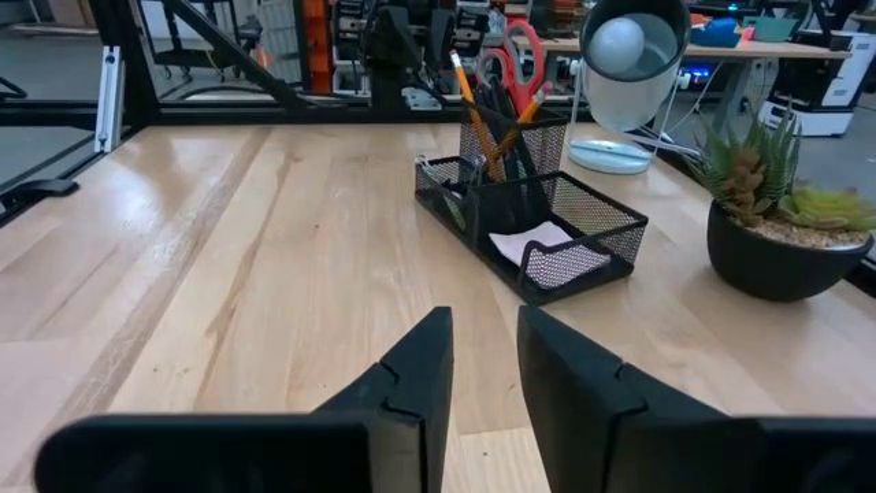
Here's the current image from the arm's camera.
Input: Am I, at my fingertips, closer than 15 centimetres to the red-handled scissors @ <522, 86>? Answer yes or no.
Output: No.
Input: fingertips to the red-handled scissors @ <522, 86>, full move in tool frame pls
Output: 6.6 centimetres to the right; 5.3 centimetres up; 35.1 centimetres forward.
